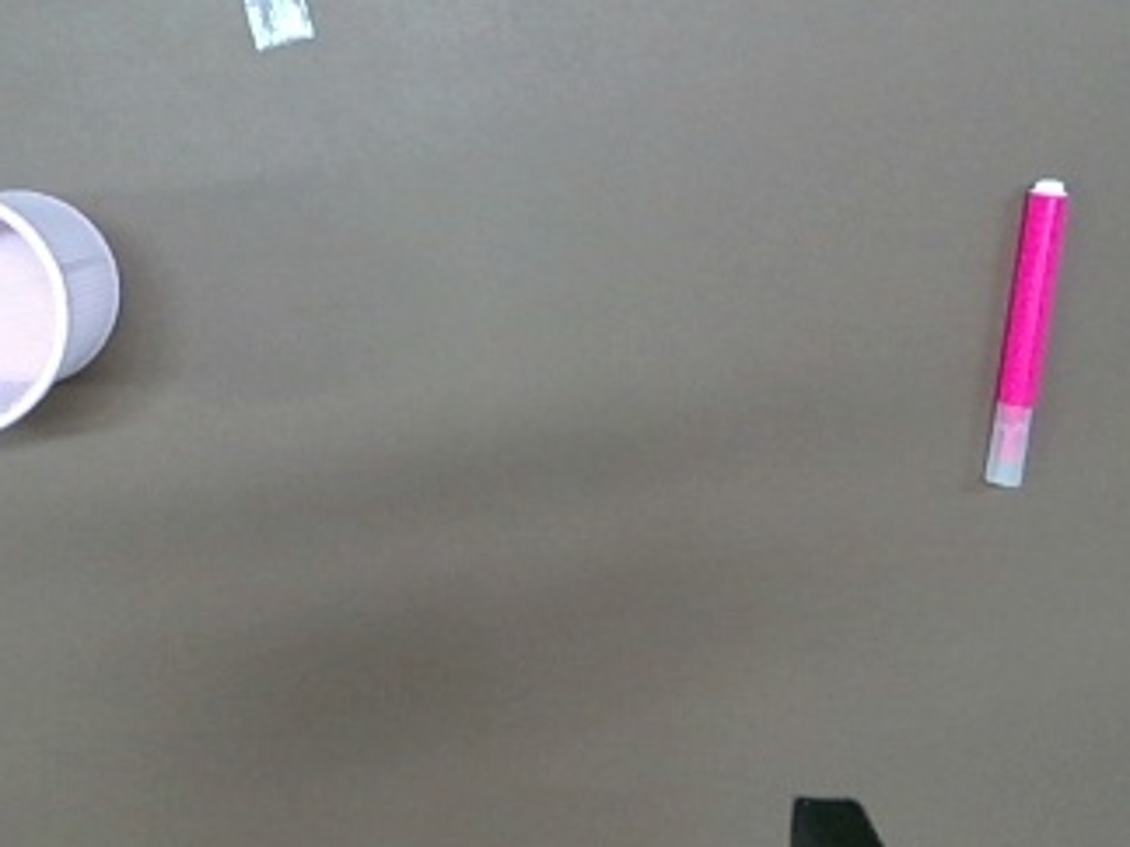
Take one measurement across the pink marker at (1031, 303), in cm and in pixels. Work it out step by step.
Actual size: about 13.3 cm
Edge pixels: (1006, 483), (1050, 178)
Apparent size = sqrt((1050 - 1006)^2 + (483 - 178)^2) = 308 px
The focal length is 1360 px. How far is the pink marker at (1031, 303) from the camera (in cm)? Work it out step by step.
Distance = focal length * actual size / apparent size = 1360 * 13.3 / 308 = 58.7 cm
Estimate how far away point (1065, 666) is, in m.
0.605
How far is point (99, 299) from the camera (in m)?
0.530
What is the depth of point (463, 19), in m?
0.558
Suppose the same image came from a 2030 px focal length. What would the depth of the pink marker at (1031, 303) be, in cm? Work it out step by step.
Distance = focal length * actual size / apparent size = 2030 * 13.3 / 308 = 87.7 cm
